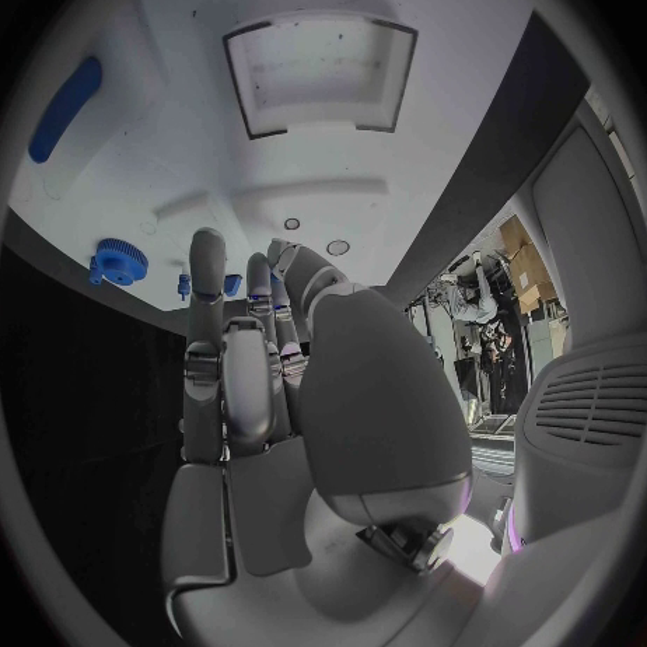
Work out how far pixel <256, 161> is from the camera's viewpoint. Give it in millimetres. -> 95mm from the camera.
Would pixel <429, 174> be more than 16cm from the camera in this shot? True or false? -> false
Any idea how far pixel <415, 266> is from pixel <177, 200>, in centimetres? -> I get 27.2cm.
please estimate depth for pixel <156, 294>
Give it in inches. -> Somewhere near 8.7in.
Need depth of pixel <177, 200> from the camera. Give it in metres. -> About 0.103m.
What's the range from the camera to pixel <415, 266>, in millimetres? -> Somewhere near 239mm.
